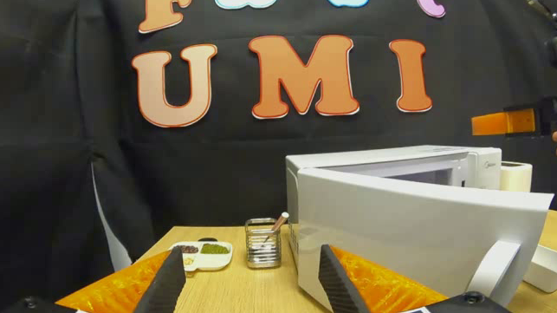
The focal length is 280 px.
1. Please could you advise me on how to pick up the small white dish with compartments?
Please grip it gently by its rim and keep it level so that the contents don't spill.
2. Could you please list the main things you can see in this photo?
I can see a white microwave, a small divided dish, a clear container with a stick-like item in it, a wooden table, a black curtain with large letters on it, and parts of orange grippers.
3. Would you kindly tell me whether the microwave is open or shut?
The microwave is open.
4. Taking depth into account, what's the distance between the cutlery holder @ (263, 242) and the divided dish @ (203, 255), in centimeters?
~15.1 centimeters
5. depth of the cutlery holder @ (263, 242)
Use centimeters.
~62.9 centimeters
